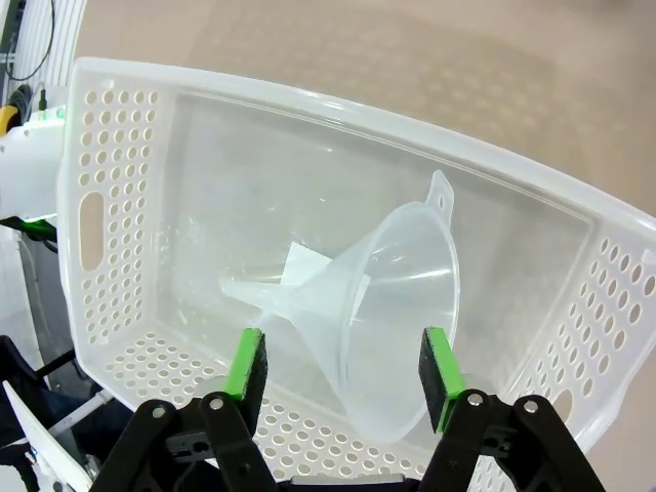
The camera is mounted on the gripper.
distance camera to the spot at (216, 256) (mm): 239
the spot at (216, 256) ↔ the spot at (326, 272) distance (mm): 79
the spot at (591, 305) z-depth (mm): 140
distance between the spot at (135, 262) and the spot at (371, 305) (mm): 171
depth excess of the spot at (135, 262) over the spot at (371, 305) (mm): 36
the spot at (581, 19) / the spot at (565, 85) distance (mm): 38
depth of the spot at (326, 272) (mm): 209
